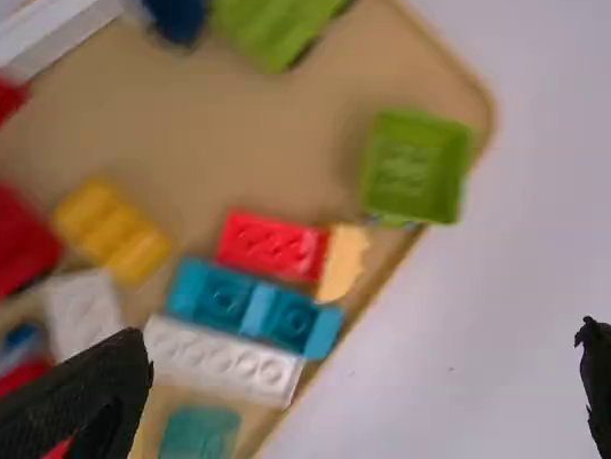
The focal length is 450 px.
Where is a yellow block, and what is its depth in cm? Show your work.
Position in the image: (113, 231)
Edge pixels: (70, 196), (152, 270)
Apparent span = sqrt((152 - 70)^2 + (270 - 196)^2) = 110 px
Physical span ≈ 6.2 cm
Distance from the camera = focal length * physical span / apparent span = 450 * 6.2 / 110 = 25.4 cm
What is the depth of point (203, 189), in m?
0.279
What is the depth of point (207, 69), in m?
0.282
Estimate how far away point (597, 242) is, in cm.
36.4
